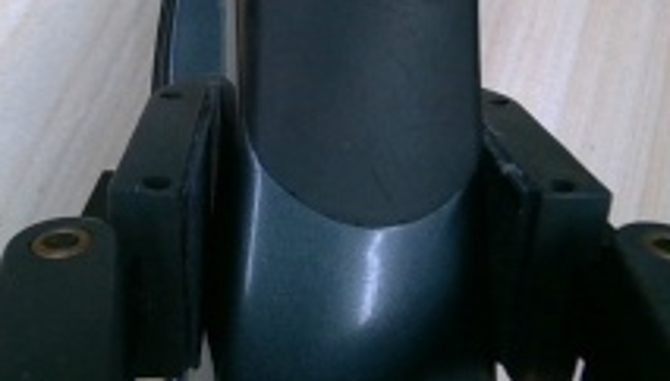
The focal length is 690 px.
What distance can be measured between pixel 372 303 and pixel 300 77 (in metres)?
0.03

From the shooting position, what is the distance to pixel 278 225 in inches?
3.31

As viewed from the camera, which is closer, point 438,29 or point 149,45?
point 438,29

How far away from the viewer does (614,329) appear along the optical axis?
7.5 centimetres

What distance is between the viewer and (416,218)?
8.6 centimetres

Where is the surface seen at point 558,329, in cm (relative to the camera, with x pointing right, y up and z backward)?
(2.6, -1.6, -8.5)

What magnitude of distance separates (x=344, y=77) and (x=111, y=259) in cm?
3.7

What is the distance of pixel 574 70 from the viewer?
0.20m

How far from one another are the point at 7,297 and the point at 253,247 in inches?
1.15

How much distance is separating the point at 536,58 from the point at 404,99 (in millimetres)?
125

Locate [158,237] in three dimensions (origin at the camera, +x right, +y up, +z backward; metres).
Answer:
(-0.020, -0.005, -0.076)

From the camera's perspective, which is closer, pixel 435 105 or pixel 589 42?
pixel 435 105

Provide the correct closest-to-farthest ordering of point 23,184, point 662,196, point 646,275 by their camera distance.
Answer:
point 646,275 → point 23,184 → point 662,196

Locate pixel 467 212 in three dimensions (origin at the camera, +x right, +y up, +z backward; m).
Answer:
(0.017, -0.003, -0.089)

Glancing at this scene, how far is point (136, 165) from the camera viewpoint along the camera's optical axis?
0.08 meters

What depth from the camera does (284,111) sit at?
86 millimetres

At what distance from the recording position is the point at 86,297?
65mm

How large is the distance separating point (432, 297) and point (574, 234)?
1.8 centimetres

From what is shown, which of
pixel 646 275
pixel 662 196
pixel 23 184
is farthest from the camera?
pixel 662 196

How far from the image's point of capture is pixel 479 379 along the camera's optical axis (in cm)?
8.6

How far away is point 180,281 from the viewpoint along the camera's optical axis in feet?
0.26

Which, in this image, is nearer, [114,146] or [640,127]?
[114,146]

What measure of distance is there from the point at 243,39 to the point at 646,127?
15.3 cm
